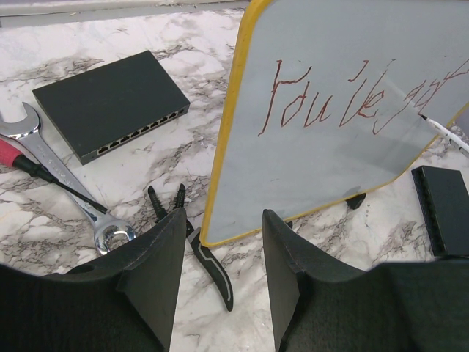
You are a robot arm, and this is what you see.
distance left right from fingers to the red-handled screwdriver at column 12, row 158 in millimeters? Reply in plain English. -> Approximately 233 mm to the left.
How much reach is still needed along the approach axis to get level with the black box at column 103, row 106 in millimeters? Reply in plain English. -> The black box at column 103, row 106: 214 mm.
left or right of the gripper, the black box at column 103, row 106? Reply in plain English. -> The answer is left.
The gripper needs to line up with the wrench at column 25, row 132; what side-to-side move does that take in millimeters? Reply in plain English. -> It comes to 236 mm to the left.
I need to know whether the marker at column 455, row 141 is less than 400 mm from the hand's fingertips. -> Yes.
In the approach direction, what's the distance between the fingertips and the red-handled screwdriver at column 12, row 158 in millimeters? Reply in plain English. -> 131 mm in the pointing direction.
